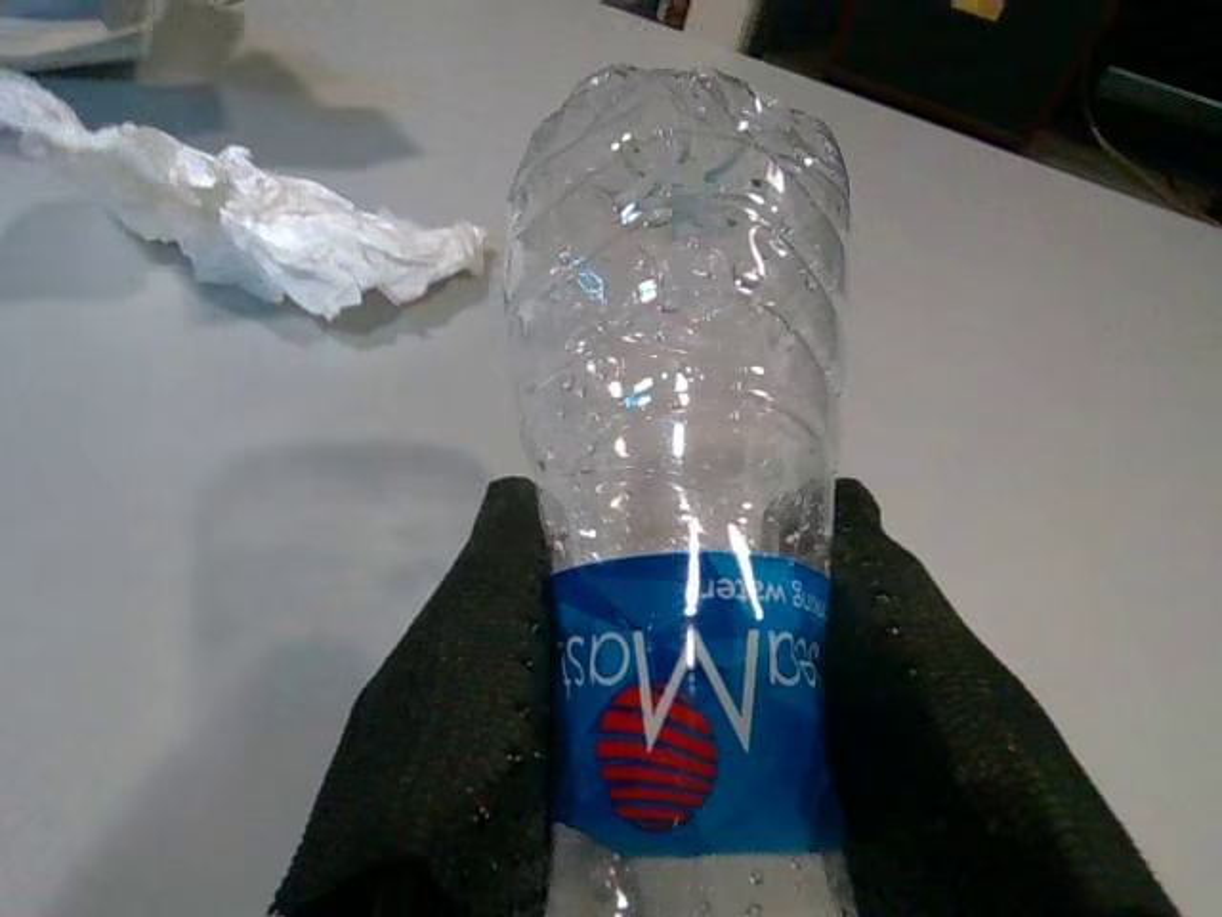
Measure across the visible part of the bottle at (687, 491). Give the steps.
True size ≈ 3.0 cm
Edge pixels: (542, 493), (831, 491)
Apparent size = √((831 - 542)² + (493 - 491)²) = 289 px
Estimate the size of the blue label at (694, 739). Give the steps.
True size ≈ 2.5 cm
Edge pixels: (688, 557), (698, 855)
Apparent size = √((698 - 688)² + (855 - 557)²) = 298 px
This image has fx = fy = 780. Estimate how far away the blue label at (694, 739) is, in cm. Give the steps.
Distance = focal length × true size / apparent size = 780 × 2.5 / 298 = 6.5 cm
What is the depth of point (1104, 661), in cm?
16.4
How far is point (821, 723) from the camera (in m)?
0.071
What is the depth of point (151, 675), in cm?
11.5
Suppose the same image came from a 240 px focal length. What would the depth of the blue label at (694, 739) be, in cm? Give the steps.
Distance = focal length × true size / apparent size = 240 × 2.5 / 298 = 2.0 cm
